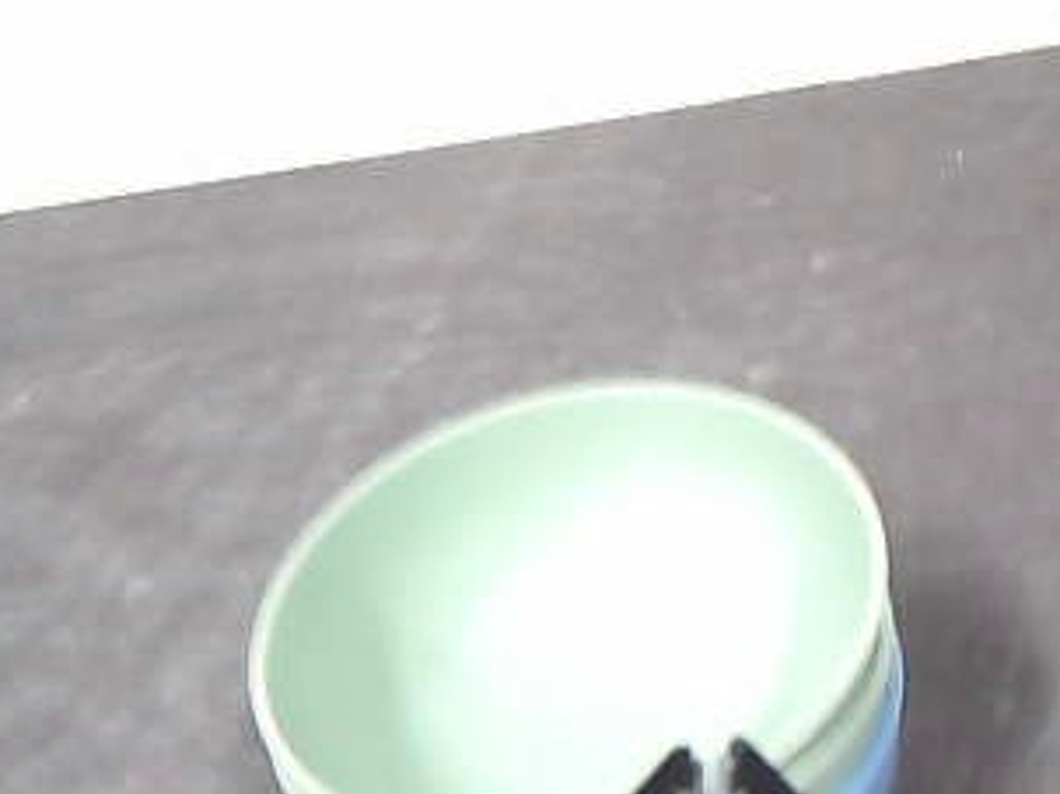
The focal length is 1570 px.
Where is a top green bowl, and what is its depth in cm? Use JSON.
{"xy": [575, 613], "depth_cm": 40.0}
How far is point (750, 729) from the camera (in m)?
0.374
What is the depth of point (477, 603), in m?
0.391
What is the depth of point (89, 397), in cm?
66.0
